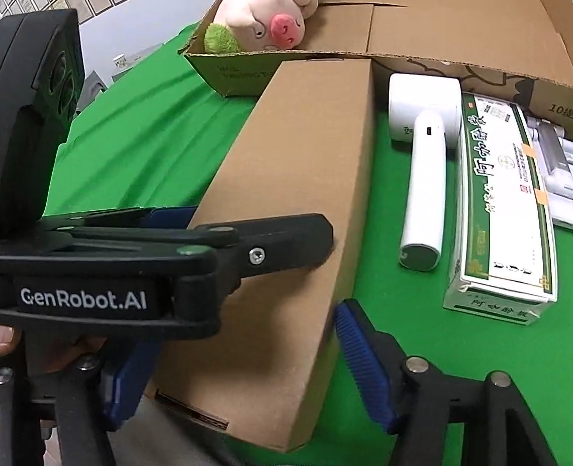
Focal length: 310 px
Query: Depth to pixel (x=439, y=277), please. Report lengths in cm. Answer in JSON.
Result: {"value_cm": 16.0}
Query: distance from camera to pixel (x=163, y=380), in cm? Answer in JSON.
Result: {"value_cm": 11.9}
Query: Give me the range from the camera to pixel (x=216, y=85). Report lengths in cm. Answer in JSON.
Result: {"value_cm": 29.9}
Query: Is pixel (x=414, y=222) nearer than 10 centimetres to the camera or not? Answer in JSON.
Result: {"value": false}
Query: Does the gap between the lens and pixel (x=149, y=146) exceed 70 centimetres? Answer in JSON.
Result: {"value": false}
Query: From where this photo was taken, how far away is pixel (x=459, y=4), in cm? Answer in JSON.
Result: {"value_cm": 27.0}
